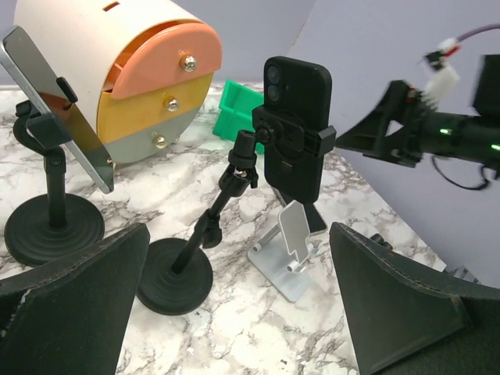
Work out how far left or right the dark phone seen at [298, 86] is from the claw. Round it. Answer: 5 cm to the right
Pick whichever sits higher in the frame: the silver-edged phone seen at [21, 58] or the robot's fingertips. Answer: the silver-edged phone seen at [21, 58]
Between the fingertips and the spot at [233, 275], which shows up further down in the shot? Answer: the spot at [233, 275]
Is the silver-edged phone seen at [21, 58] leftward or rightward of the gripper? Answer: left
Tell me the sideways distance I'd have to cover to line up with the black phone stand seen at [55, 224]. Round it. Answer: 24 cm to the left
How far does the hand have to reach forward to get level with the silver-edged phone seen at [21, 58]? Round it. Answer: about 14 cm
